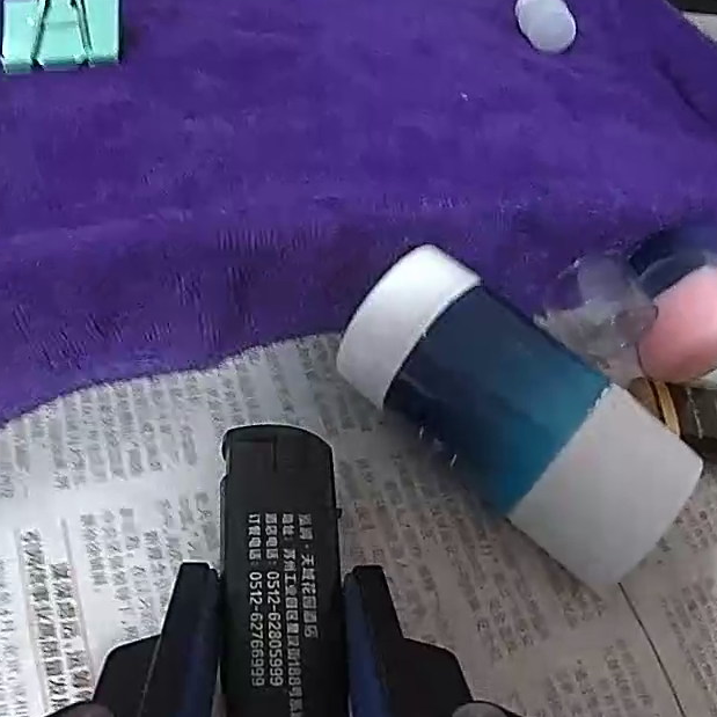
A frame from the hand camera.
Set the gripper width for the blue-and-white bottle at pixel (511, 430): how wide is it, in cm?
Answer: 3.3cm
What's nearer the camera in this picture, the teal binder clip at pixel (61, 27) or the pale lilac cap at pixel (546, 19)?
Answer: The teal binder clip
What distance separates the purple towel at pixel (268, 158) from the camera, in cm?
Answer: 20.1cm
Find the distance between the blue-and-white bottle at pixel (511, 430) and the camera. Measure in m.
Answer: 0.127m
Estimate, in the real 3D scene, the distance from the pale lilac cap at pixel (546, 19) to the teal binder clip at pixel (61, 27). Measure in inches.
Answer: 7.7in
